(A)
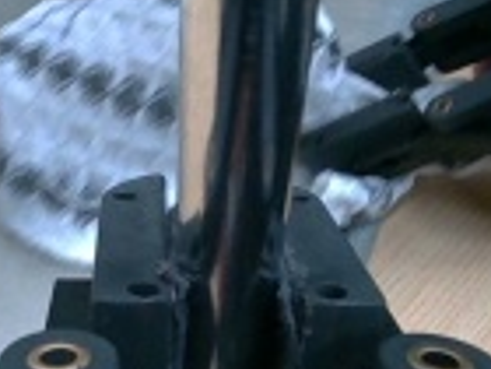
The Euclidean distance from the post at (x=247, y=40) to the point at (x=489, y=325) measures 176 millimeters.
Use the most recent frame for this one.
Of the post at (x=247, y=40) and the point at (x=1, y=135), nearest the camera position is the post at (x=247, y=40).
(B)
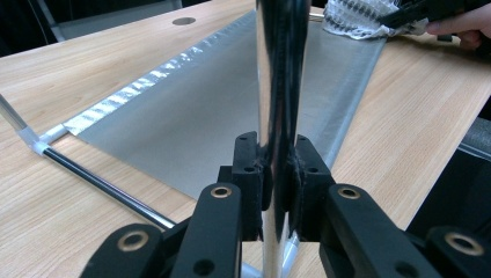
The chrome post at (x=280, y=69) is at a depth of 67 millimeters.
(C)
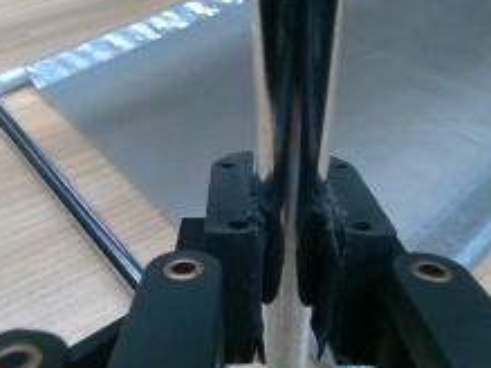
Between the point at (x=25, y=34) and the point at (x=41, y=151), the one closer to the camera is the point at (x=41, y=151).
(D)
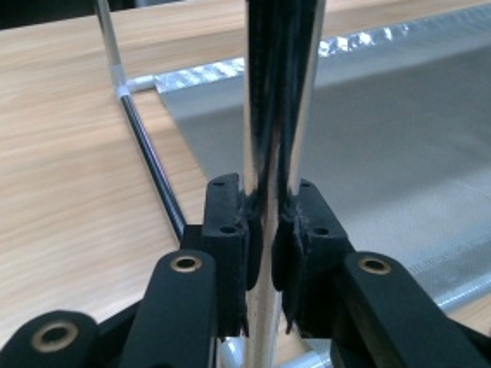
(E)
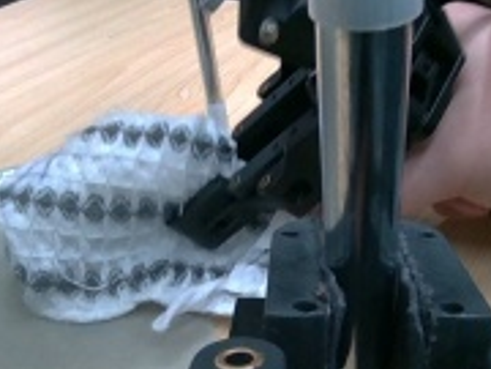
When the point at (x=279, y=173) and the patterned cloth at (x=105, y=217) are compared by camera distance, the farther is the patterned cloth at (x=105, y=217).
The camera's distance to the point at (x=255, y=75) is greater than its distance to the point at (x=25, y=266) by 190 millimeters.
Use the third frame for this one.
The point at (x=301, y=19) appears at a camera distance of 65 millimeters.
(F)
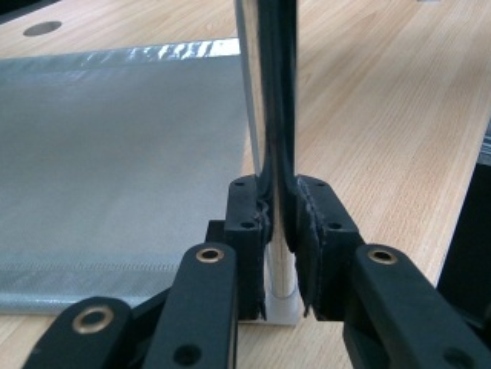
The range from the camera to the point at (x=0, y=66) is 364 millimeters.
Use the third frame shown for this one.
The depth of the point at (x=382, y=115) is 270 millimeters.
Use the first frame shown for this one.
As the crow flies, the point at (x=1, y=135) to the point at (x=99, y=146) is 31 millimeters.
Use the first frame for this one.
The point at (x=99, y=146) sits 221 millimeters from the camera.
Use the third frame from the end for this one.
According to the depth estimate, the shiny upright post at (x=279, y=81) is 67 millimeters from the camera.
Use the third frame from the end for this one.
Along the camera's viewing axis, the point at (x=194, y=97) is 314 millimeters out.
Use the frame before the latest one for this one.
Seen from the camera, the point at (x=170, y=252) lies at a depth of 263 millimeters.
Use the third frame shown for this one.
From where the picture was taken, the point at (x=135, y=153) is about 252 millimeters away.
